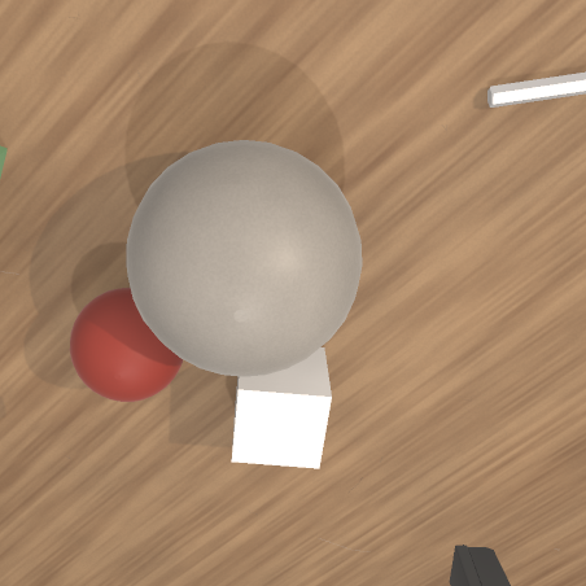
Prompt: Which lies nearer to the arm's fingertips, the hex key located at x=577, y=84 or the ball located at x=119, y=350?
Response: The ball.

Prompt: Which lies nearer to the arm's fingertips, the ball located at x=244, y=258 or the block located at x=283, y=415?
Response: The ball.

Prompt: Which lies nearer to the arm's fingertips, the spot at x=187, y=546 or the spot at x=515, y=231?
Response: The spot at x=515, y=231.

